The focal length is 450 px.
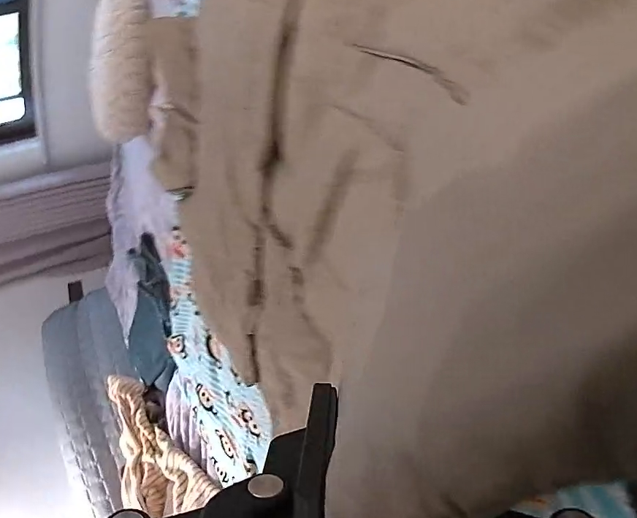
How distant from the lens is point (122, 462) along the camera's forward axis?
135.0 centimetres

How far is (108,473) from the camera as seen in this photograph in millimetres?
1326

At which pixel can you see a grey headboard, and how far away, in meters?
(79, 370), 1.604 meters

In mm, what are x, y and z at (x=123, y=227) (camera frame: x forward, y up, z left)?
(1570, 124, 726)

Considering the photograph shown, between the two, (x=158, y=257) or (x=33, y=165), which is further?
(x=33, y=165)

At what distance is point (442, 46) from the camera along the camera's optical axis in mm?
161

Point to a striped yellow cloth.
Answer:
[153, 457]

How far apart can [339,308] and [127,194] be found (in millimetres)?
1412

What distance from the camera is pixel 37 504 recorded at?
4.552 ft

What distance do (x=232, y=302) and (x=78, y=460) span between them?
1363 millimetres

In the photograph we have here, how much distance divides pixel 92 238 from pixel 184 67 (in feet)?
7.093

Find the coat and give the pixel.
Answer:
(576,150)

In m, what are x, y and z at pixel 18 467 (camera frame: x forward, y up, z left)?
(1.465, -0.860, 1.310)

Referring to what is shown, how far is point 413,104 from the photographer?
0.181 m

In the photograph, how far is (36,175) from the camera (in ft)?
6.194

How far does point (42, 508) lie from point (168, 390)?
96.4cm

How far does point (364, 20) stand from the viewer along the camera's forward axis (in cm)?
20.0

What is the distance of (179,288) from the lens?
83.2cm

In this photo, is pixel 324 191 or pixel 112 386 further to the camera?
pixel 112 386

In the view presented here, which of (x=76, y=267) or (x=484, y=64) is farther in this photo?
(x=76, y=267)
